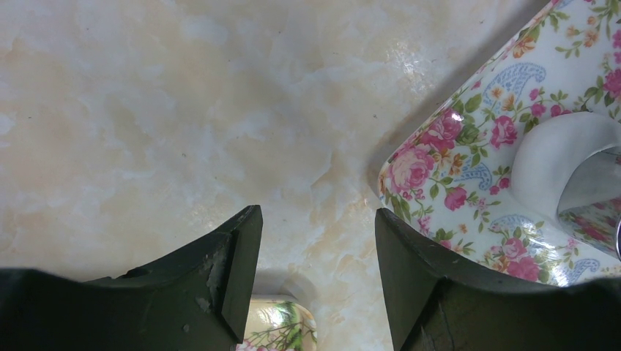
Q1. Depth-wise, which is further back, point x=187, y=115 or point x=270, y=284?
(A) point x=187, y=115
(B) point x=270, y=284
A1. (B) point x=270, y=284

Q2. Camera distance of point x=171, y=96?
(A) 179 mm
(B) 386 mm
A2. (A) 179 mm

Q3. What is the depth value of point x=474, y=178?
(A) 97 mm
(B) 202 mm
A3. (B) 202 mm

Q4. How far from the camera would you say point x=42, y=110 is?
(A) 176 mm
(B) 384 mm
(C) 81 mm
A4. (A) 176 mm

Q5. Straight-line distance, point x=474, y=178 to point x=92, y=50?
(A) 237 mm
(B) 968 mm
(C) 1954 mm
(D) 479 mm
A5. (A) 237 mm

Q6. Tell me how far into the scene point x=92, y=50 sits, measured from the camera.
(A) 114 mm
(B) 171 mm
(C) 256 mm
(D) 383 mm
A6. (B) 171 mm

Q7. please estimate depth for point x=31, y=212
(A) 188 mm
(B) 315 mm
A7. (A) 188 mm

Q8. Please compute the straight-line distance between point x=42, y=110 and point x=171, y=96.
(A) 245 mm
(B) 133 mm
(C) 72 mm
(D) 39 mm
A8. (C) 72 mm

